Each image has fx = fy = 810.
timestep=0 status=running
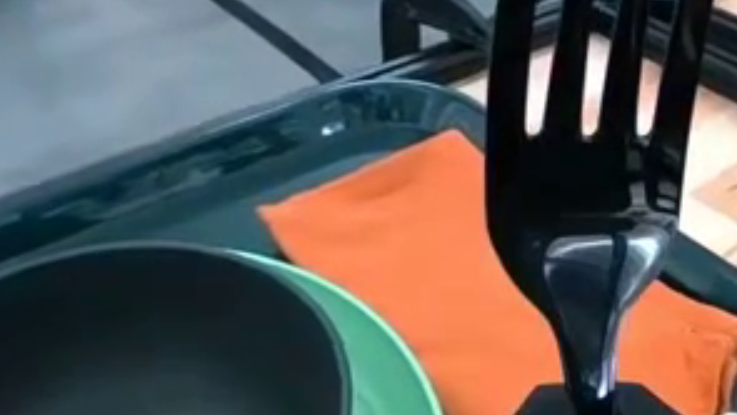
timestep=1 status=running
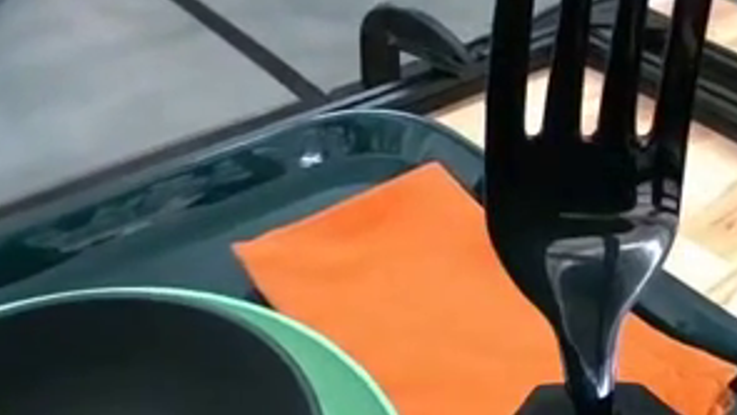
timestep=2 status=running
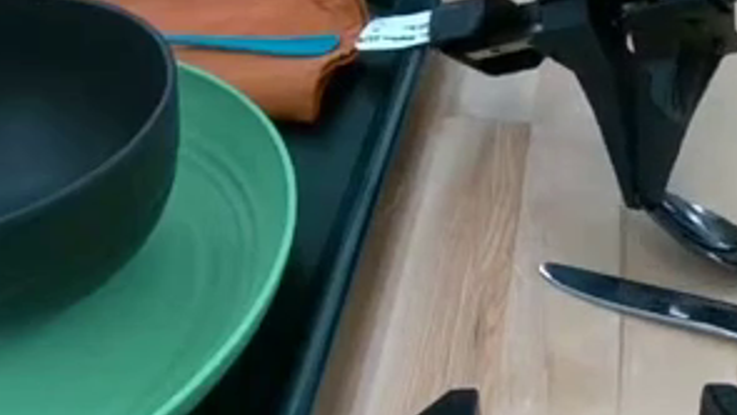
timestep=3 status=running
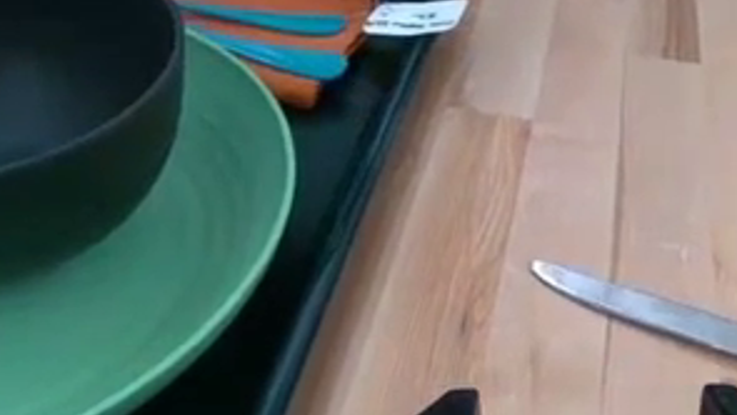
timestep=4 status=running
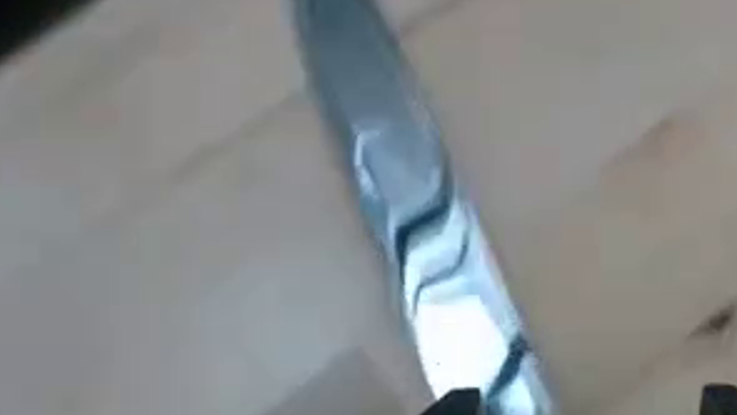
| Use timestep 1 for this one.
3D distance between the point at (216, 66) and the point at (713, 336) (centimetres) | 223.0 |
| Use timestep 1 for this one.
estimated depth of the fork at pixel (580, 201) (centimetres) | 9.8 |
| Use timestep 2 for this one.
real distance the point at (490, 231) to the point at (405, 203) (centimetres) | 4.2 |
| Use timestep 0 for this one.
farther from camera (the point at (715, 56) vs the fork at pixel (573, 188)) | point at (715, 56) |
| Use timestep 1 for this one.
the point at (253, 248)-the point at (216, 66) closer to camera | point at (253, 248) |
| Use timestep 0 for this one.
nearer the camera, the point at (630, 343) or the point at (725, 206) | point at (630, 343) |
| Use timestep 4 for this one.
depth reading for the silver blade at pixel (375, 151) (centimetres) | 14.6 |
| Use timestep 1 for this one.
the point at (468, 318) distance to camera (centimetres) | 37.3 |
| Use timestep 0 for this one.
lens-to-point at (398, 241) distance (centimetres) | 40.8 |
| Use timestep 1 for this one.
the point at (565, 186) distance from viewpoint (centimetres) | 9.8 |
